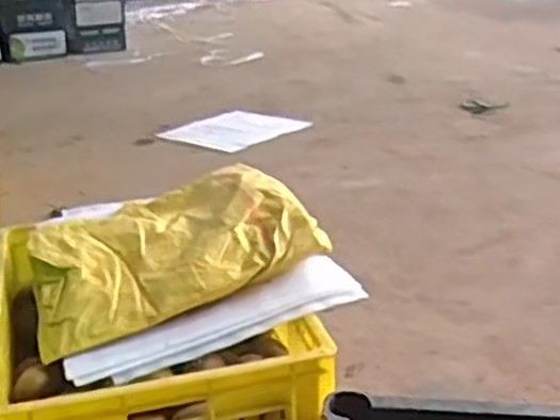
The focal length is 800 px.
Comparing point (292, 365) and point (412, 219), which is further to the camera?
point (412, 219)

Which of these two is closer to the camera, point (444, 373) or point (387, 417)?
point (387, 417)

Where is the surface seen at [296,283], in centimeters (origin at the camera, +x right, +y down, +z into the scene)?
(1.9, 8.7, 95.0)

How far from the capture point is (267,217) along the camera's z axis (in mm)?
1011

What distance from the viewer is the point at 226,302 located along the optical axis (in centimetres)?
94.1

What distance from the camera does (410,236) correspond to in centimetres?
171.6

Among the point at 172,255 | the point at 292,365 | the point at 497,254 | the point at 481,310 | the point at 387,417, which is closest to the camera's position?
the point at 387,417

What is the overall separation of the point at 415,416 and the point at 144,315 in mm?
374

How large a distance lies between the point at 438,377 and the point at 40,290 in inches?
23.23

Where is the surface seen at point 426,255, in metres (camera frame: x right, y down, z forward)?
(0.301, 0.093, 1.636)

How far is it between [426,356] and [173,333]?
543 mm

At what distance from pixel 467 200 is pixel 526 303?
410 mm

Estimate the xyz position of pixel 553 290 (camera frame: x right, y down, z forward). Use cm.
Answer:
(51.1, 15.1, 148.4)

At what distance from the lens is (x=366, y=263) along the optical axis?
1641mm

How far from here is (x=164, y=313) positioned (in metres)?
0.911

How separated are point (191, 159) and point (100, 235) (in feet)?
4.200

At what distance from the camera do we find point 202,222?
3.489 ft

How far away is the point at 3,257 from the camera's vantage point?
113.9cm

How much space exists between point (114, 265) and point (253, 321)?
224 mm

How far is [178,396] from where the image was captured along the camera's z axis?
30.94 inches

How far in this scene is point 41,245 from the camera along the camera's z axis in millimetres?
1073

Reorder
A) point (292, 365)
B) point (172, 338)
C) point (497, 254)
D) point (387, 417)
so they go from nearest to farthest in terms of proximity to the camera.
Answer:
point (387, 417) → point (292, 365) → point (172, 338) → point (497, 254)

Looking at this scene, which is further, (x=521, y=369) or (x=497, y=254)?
(x=497, y=254)
